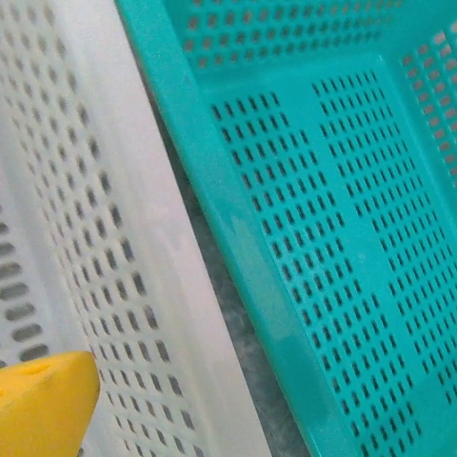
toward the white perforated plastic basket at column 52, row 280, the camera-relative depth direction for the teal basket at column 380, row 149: closer
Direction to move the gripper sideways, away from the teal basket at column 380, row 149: left.
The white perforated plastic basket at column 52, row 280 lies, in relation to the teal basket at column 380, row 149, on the left side of it in the image.
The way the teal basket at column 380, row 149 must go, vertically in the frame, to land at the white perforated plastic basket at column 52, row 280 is down.
